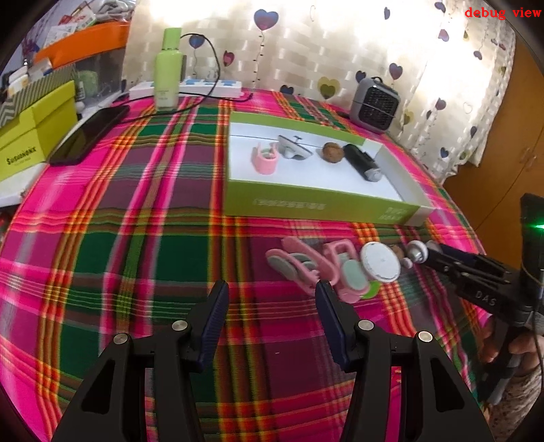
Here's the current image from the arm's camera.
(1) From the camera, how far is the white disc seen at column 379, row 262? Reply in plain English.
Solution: From the lens, the white disc seen at column 379, row 262 is about 5.1 in away.
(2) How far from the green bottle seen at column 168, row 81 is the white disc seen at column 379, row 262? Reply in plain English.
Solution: From the white disc seen at column 379, row 262 to the green bottle seen at column 168, row 81 it is 14.7 in.
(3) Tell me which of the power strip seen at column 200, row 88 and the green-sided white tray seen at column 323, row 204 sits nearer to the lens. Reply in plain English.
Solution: Of the power strip seen at column 200, row 88 and the green-sided white tray seen at column 323, row 204, the camera is closer to the green-sided white tray.
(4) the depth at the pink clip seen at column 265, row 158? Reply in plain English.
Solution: The pink clip seen at column 265, row 158 appears at a camera distance of 7.8 in.
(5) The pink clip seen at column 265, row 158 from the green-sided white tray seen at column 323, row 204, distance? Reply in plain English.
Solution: Taking depth into account, the pink clip seen at column 265, row 158 and the green-sided white tray seen at column 323, row 204 are 3.0 in apart.
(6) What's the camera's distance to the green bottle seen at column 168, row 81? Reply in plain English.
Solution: Measured from the camera, the green bottle seen at column 168, row 81 is 9.6 in away.
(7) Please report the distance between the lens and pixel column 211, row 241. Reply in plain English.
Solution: The distance between the lens and pixel column 211, row 241 is 5.8 in.
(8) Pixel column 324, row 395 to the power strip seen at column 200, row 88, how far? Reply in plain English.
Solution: The estimated distance from the power strip seen at column 200, row 88 to pixel column 324, row 395 is 19.3 in.
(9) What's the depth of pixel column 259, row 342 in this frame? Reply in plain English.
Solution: Looking through the camera, pixel column 259, row 342 is about 4.4 in away.
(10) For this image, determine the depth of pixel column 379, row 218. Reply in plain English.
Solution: The estimated depth of pixel column 379, row 218 from the camera is 7.7 in.
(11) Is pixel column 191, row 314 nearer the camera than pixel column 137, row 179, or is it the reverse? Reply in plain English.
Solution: Comparing how far pixel column 191, row 314 and pixel column 137, row 179 are from the camera, the nearer is pixel column 191, row 314.
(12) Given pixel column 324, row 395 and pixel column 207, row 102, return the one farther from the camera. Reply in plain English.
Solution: Checking pixel column 324, row 395 against pixel column 207, row 102, the farther from the camera turns out to be pixel column 207, row 102.
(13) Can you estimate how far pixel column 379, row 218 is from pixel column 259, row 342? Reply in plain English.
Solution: The actual distance between pixel column 259, row 342 and pixel column 379, row 218 is close to 6.5 in.
